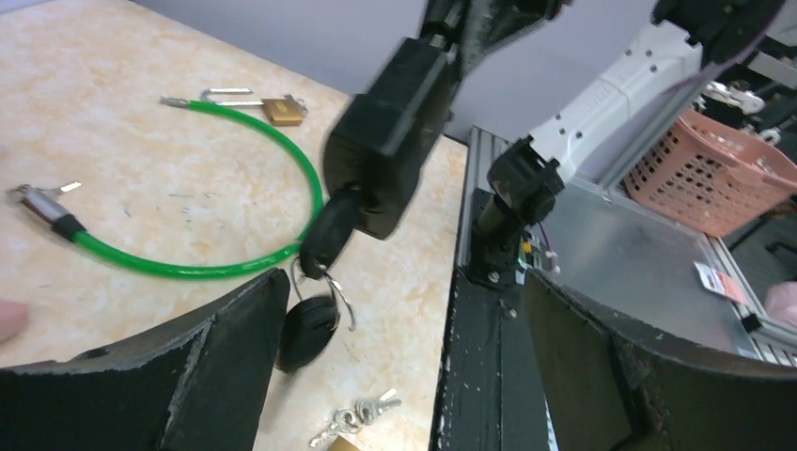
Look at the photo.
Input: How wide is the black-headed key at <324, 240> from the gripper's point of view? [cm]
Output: 1.2 cm.
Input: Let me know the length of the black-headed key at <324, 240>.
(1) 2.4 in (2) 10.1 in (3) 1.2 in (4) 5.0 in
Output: 3
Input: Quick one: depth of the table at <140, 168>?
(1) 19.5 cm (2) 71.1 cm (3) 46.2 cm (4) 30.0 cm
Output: 3
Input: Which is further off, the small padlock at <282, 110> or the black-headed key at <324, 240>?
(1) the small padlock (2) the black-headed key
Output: 1
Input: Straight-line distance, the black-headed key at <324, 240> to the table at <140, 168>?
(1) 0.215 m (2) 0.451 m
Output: 2
